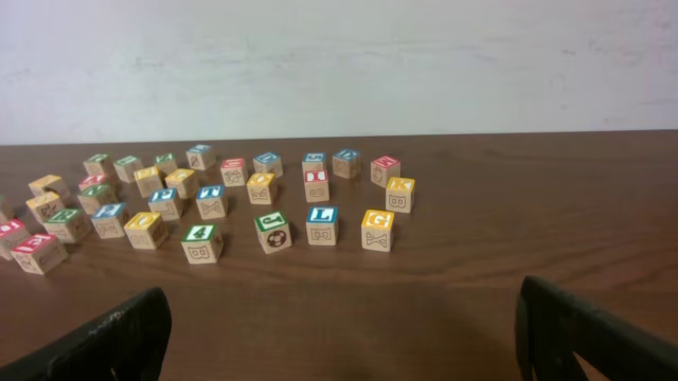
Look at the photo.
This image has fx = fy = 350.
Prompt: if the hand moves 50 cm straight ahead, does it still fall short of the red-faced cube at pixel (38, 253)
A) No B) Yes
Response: A

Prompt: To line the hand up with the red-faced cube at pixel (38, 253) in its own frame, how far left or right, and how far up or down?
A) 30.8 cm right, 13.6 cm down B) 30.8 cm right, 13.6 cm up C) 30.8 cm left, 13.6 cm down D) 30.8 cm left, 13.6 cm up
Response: C

